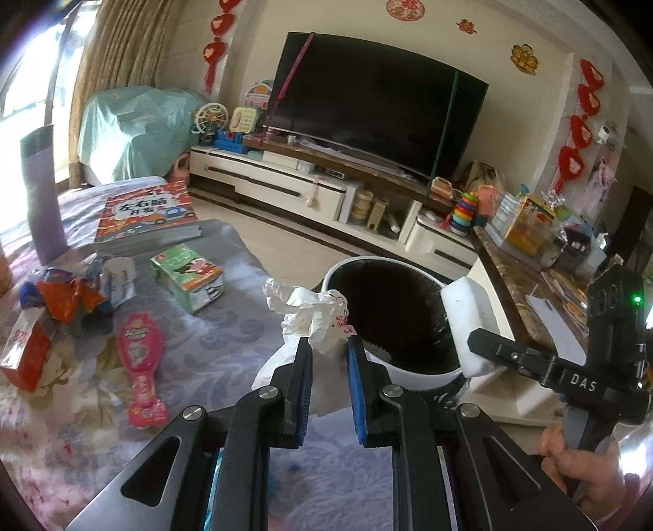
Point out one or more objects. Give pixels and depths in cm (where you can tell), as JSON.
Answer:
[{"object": "foam block", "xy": [469, 323], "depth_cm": 17.2}, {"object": "crumpled white bag", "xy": [314, 317], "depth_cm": 12.0}, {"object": "table", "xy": [229, 339], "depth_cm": 19.7}, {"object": "bin", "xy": [412, 370]}, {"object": "low white stand", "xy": [310, 192], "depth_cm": 122.6}]

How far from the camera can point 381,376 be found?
8.6cm

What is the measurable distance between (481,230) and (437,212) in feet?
1.127

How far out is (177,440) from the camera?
52 mm

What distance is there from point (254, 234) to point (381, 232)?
2.128 feet

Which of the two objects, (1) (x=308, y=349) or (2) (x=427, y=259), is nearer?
(1) (x=308, y=349)

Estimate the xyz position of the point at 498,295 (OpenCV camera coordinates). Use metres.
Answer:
(0.465, 0.030, 0.595)

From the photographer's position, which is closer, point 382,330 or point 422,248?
point 382,330

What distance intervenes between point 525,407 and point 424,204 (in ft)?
3.236

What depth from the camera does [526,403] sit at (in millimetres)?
607

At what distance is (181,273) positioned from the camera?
0.208 meters

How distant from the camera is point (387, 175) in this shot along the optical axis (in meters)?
1.157

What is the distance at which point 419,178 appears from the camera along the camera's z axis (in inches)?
48.04

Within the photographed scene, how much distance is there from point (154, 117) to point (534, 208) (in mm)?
1944

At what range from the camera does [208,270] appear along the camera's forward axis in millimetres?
218

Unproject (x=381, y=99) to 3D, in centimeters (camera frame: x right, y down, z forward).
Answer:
(26.1, -92.0, 102.4)

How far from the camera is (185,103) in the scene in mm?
1124

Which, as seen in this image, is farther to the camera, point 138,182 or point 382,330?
point 138,182
